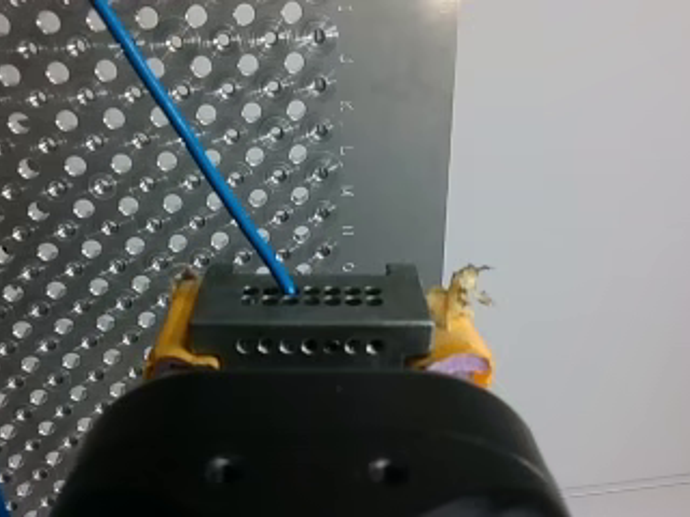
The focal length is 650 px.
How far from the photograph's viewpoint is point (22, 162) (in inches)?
11.43

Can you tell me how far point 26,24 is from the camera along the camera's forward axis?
26.9cm

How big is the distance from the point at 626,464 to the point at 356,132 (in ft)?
1.304

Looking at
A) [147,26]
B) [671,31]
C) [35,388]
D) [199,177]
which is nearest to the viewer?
[147,26]

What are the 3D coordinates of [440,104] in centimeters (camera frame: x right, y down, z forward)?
(4.5, -7.2, 30.9)

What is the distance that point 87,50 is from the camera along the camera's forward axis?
0.277 meters

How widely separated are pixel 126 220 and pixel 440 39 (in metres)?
0.168

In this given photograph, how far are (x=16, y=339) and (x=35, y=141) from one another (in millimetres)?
105

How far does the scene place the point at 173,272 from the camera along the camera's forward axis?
1.057ft

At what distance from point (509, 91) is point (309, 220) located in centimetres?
15.7

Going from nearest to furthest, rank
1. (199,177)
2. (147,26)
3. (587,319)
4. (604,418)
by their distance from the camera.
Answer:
(147,26), (199,177), (587,319), (604,418)

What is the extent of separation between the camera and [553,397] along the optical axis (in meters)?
0.498

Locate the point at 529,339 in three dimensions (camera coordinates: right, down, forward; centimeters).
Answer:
(13.2, 5.8, 47.1)

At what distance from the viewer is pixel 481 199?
0.420 metres

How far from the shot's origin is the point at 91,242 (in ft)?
1.015

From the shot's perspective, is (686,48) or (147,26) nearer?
(147,26)

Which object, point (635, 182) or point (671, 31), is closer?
point (671, 31)

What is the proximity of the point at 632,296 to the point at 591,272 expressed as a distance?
0.040 meters

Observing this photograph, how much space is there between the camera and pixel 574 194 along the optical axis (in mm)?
428

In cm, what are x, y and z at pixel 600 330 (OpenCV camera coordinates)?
(18.3, 5.2, 47.7)

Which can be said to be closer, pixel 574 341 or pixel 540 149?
pixel 540 149

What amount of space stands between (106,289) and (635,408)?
1.340ft

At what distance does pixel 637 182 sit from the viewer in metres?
0.430
